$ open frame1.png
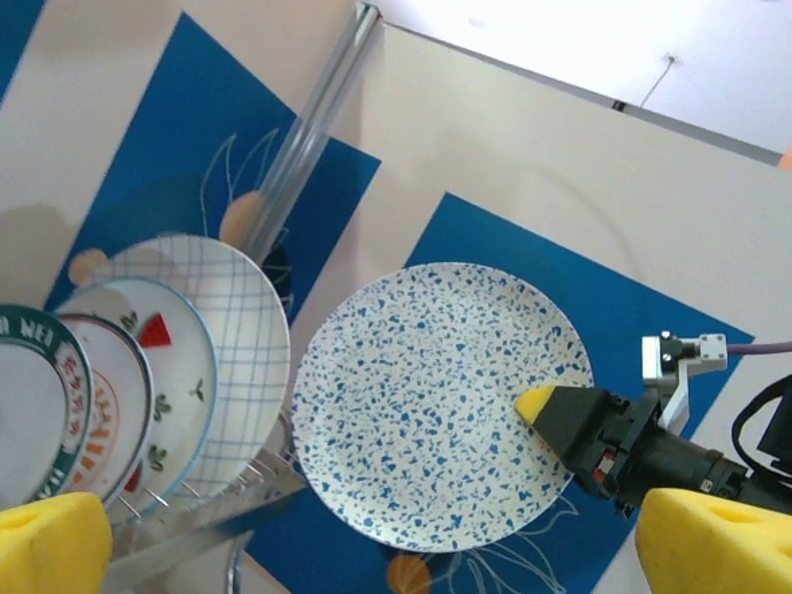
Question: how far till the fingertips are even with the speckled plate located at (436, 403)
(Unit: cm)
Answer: 30.1

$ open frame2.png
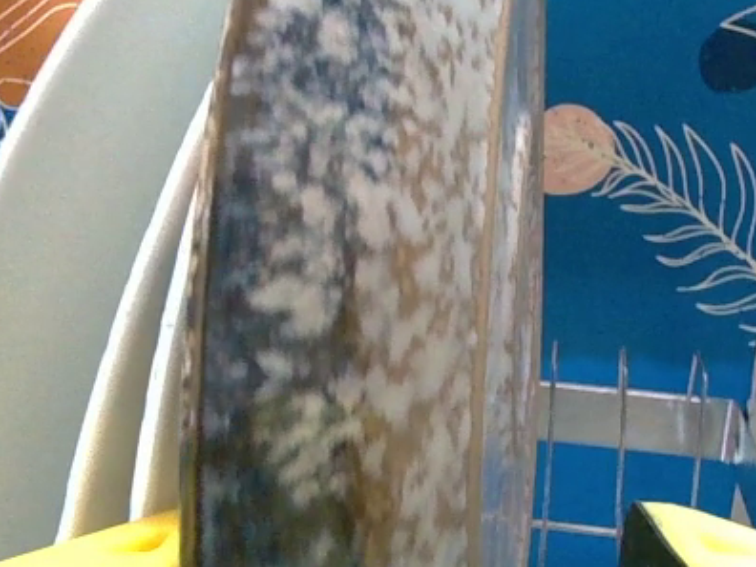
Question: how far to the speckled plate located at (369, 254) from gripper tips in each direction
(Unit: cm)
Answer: left by 0.7, then up by 3.9, then forward by 0.2

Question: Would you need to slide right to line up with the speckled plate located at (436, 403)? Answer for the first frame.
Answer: Yep

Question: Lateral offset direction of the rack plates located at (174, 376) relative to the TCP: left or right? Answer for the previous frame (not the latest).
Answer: left

